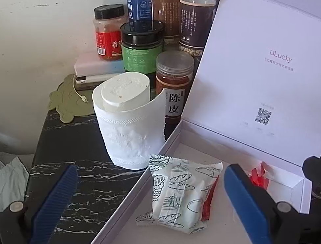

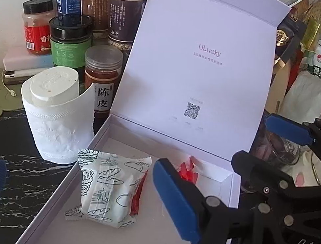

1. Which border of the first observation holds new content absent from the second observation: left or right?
left
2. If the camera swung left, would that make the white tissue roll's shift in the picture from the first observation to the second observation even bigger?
no
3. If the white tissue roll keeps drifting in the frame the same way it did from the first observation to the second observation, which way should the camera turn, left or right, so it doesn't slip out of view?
left
